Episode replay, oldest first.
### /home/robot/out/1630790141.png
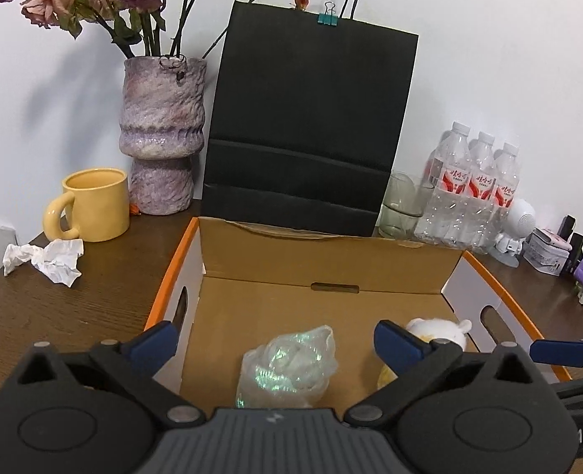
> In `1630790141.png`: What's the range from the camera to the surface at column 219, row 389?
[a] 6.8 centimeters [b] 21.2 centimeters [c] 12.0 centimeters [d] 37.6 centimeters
b
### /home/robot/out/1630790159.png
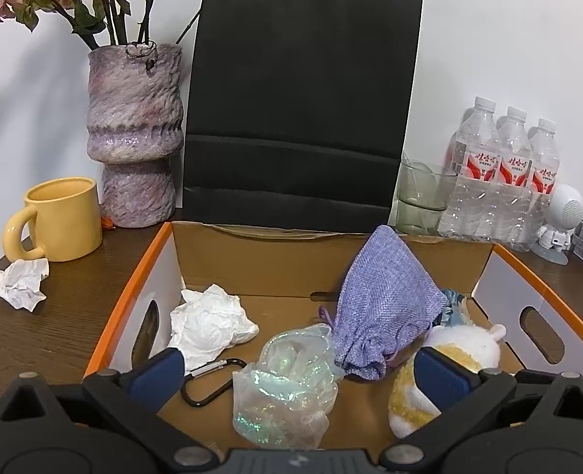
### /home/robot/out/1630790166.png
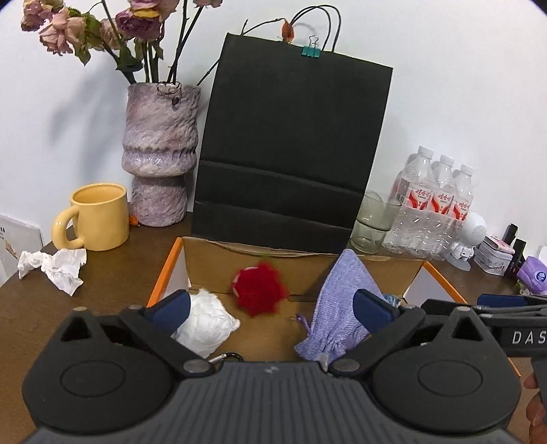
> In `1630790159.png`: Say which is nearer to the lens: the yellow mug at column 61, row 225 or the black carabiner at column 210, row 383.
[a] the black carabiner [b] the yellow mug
a
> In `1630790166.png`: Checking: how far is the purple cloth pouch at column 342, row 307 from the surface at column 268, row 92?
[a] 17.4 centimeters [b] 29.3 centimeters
b
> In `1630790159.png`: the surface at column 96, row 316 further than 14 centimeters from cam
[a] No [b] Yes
b
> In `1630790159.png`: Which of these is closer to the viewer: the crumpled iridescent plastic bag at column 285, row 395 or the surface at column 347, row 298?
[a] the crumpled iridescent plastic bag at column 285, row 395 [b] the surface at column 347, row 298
a
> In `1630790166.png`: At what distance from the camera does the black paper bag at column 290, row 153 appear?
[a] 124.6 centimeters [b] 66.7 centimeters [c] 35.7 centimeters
c
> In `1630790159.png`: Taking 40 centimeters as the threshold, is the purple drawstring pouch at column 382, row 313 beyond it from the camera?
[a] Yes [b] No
b
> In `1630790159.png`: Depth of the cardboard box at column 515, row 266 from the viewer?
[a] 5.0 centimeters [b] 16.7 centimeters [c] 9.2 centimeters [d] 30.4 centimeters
d
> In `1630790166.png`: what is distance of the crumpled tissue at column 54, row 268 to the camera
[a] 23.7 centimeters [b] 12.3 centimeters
a
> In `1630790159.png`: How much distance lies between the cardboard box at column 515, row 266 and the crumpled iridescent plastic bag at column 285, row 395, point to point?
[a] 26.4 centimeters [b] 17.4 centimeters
a
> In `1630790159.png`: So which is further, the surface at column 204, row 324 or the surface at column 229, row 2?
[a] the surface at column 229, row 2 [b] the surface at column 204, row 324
a
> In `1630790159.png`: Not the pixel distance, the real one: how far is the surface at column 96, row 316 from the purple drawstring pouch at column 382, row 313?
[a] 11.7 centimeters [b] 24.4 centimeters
b
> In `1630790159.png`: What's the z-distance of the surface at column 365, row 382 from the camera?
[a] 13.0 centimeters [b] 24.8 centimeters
b
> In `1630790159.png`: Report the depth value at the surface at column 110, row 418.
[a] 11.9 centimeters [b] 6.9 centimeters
b
